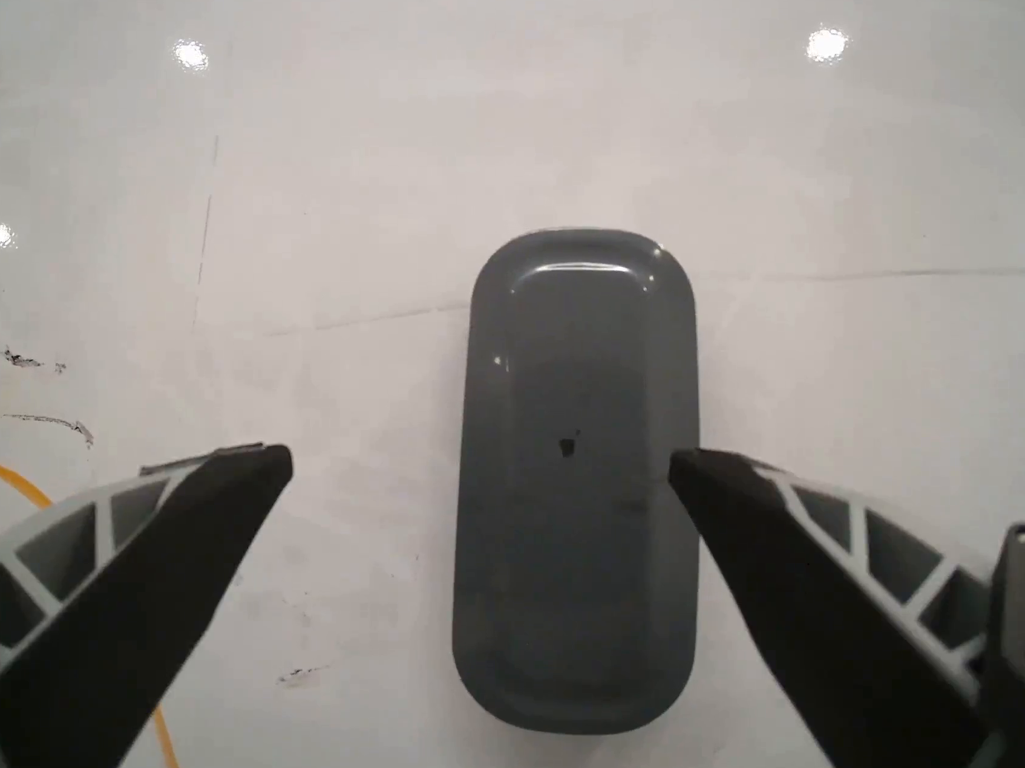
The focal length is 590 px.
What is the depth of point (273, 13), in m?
0.216
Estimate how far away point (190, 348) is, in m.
0.188
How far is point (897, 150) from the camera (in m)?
0.174
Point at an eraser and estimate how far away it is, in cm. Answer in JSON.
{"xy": [573, 481], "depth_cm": 14.0}
